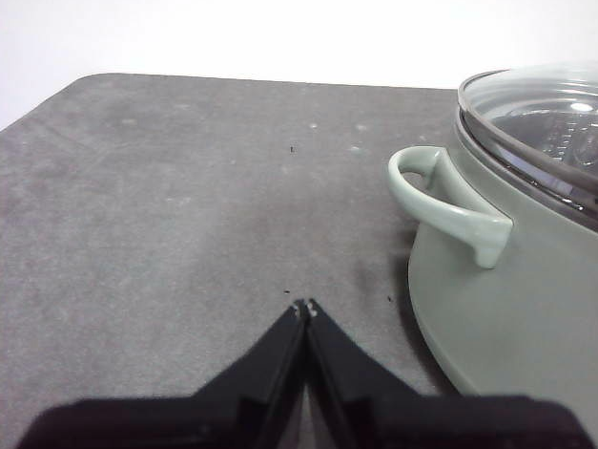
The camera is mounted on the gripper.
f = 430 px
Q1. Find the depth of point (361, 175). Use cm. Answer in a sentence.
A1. Seen from the camera, point (361, 175) lies at a depth of 46.1 centimetres.

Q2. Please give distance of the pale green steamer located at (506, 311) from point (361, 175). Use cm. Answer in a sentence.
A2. The estimated distance from point (361, 175) to the pale green steamer located at (506, 311) is 29.3 centimetres.

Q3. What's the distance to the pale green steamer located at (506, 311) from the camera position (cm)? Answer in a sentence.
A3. From the lens, the pale green steamer located at (506, 311) is about 18.3 centimetres away.

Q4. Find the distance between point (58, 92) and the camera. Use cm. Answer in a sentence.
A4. As far as I can tell, point (58, 92) is 63.8 centimetres from the camera.

